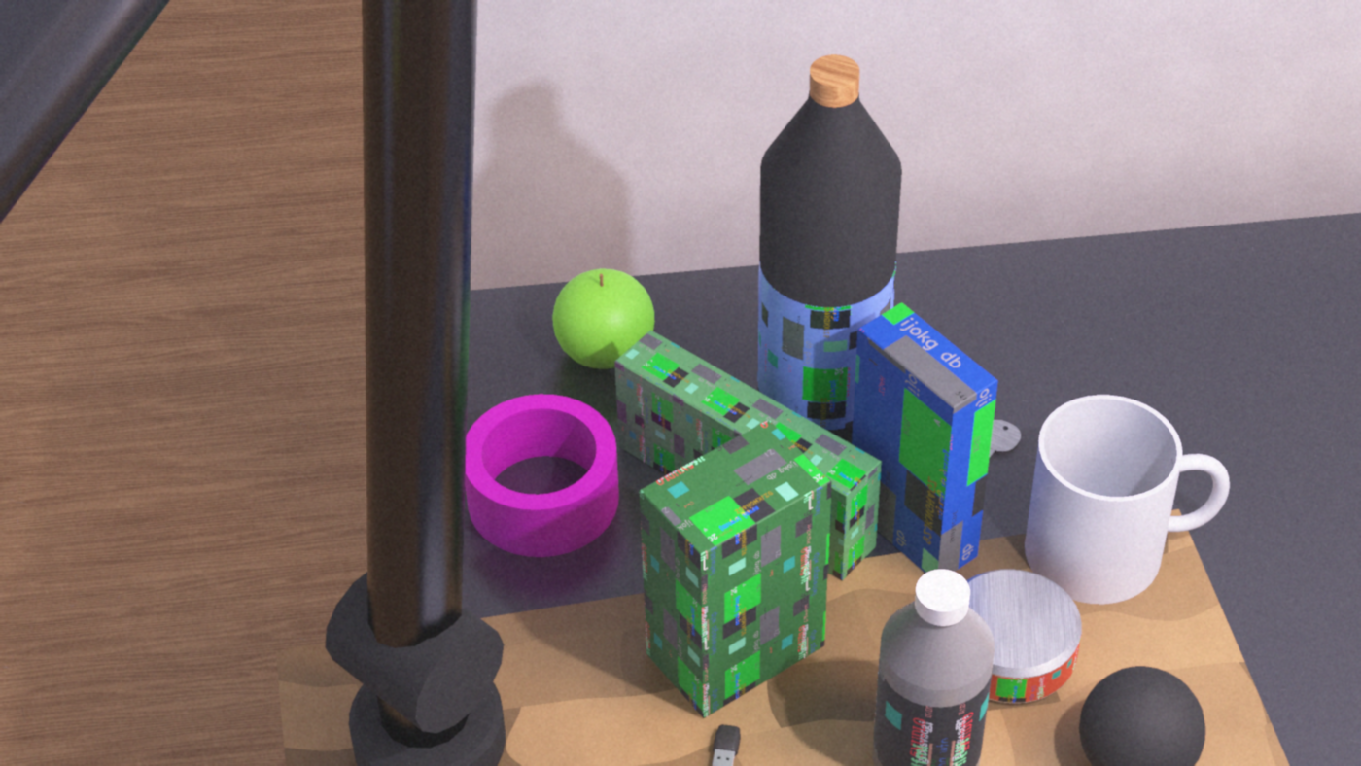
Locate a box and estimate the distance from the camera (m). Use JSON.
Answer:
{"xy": [735, 567], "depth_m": 1.394}

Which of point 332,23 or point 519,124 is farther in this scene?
point 332,23

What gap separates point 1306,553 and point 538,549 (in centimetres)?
50.3

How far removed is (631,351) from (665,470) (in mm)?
91

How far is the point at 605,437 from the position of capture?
1.580 m

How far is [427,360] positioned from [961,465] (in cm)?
40.1

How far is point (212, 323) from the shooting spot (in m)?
2.613

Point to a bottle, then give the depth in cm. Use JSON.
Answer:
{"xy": [933, 678], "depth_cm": 135.3}

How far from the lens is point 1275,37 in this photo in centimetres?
191.8

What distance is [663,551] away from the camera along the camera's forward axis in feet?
4.628

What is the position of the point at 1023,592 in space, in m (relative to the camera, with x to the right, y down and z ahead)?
(0.215, 0.132, 1.501)

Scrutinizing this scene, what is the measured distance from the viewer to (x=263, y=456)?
2478 mm

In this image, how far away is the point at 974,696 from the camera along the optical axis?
4.499 feet

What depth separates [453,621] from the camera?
136.5cm

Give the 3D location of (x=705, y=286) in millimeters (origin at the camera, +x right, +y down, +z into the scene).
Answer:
(18, -71, 1745)

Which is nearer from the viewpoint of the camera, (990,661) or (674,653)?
(990,661)

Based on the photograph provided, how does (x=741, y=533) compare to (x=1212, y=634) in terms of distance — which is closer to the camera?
(x=741, y=533)

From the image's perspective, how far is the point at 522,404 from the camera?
1.601 metres

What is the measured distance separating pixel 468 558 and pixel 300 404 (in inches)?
39.10
